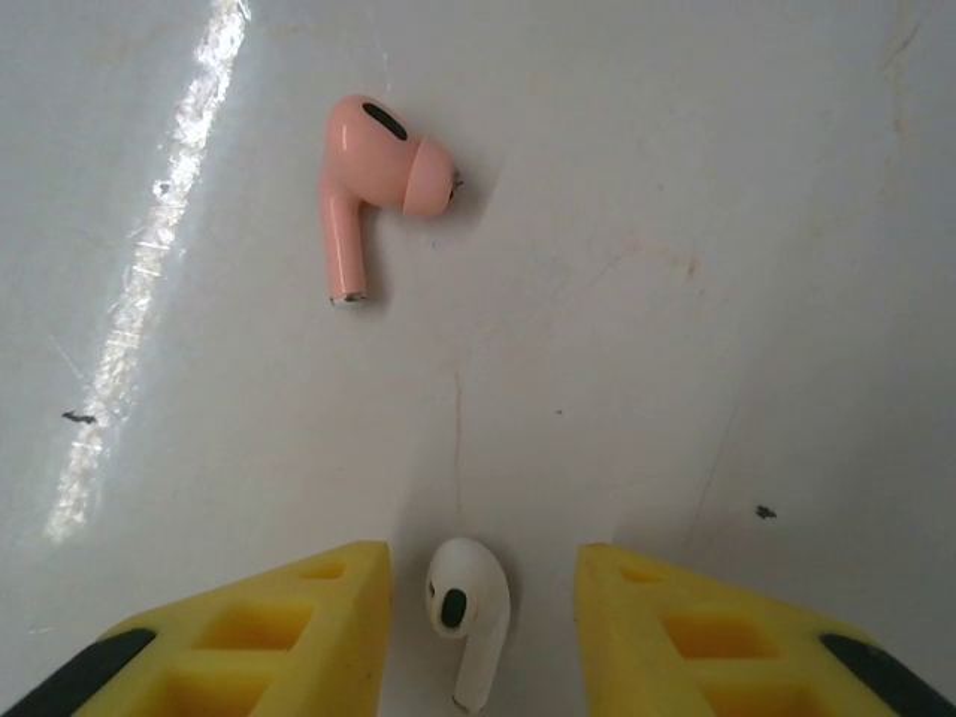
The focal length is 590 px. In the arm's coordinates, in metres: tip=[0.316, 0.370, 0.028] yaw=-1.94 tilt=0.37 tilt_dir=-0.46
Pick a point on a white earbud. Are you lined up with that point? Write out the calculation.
White earbud: at (466, 596)
Going straight down, the gripper lands at: (482, 556)
Error right in the image ≈ -0.003 m
Error up in the image ≈ -0.004 m
Image right, in the arm's axes = (cos(yaw), sin(yaw)) = (cos(-1.94), sin(-1.94)) = (-0.361, -0.933)
Image up, in the arm's axes = (-sin(yaw), cos(yaw)) = (0.933, -0.361)
Move = error right · image right + error up · image up = -0.003 · (-0.361, -0.933) + (-0.004) · (0.933, -0.361) = (-0.003, 0.004) m
New position = tip + move = (0.316, 0.370) + (-0.003, 0.004) = (0.313, 0.374) m
Distance to move = √((-0.003)² + 0.004²) = 0.005 m
Lined up (within 0.02 m)? 0.005 < 0.02, so yes
